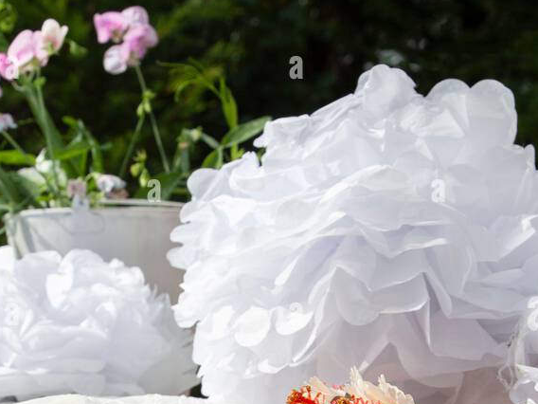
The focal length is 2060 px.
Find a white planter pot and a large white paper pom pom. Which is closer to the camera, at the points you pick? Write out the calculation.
White planter pot: at (105, 235), depth ≈ 170.4 cm
Large white paper pom pom: at (21, 333), depth ≈ 154.0 cm
Depths: 154.0 < 170.4
Closer to the camera: large white paper pom pom
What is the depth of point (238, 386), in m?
1.352
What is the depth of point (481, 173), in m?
1.325
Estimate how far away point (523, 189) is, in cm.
133.5
